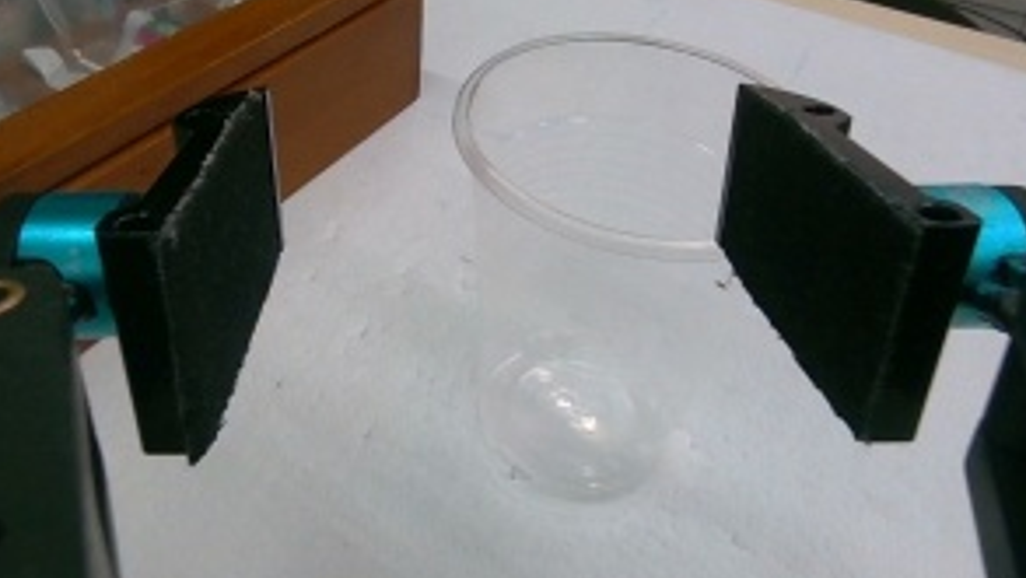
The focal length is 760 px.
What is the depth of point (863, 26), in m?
0.391
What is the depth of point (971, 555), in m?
0.174
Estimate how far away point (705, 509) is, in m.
0.181
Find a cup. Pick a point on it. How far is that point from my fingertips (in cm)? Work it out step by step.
Where the fingertips would meet: at (501, 225), depth ≈ 11.2 cm
Cup: at (593, 113), depth ≈ 17.9 cm
Forward = object depth - fingertip depth = 17.9 - 11.2 = 6.7 cm
Right of the fingertips ≈ 2.7 cm
Down from the fingertips ≈ -2.2 cm
Total distance = √(forward² + right² + down²) = √(6.7² + 2.7² + (-2.2)²) = 7.6 cm
